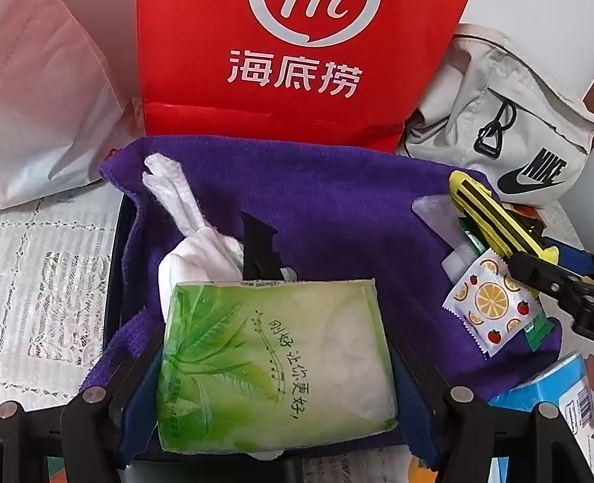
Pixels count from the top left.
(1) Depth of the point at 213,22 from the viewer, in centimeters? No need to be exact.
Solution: Around 17 centimeters.
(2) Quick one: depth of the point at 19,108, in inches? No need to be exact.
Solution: Close to 5 inches.
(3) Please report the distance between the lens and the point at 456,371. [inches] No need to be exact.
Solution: 8 inches from the camera.
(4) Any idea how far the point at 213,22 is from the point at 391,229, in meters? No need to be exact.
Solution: I'd say 0.21 meters.
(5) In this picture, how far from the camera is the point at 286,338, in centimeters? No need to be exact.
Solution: 10 centimeters, roughly.
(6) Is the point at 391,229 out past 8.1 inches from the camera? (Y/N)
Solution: Y
